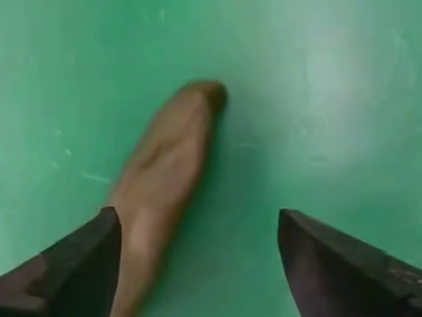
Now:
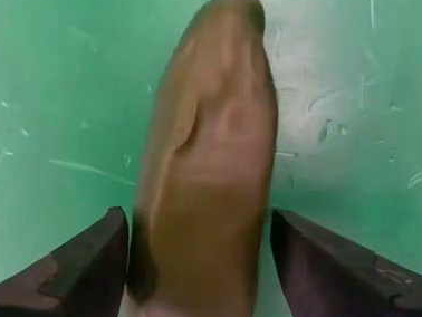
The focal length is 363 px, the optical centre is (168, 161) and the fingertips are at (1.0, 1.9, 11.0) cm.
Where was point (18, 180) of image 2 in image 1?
[59, 185]
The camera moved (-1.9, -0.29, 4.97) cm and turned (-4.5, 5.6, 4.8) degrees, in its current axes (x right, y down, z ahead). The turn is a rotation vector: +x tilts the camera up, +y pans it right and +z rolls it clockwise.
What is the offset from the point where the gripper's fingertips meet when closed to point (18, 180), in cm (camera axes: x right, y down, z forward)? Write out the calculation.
Same point in image 1: (59, 185)
Lens distortion: small
With the camera's turn undone = (59, 185) rotated by (4.5, -5.6, -4.8) degrees = (21, 168)
Shift in y = 168 - 180 = -12 px
Pixels from centre = 168 - 161 = 7 px
Depth = (focal length * move down - pixels from centre * move ahead) / shift = (363 * (-0.29) - 7 * 4.97) / (-12) = (-105.27 - 34.79) / (-12) = -140.06 / (-12) = 11.7 cm
Right of the camera = (x - centre x) * depth / focal length = (18 - 168) * 11.7 / 363 = -4.8 cm
Down from the camera = (y - centre y) * depth / focal length = (180 - 161) * 11.7 / 363 = 0.6 cm
Offset = (right, down, depth) - fingertips = (-4.8, 0.6, 11.7) - (1.0, 1.9, 11.0) = (-5.8, -1.3, 0.7) cm
Is that point where the fingertips would close? no
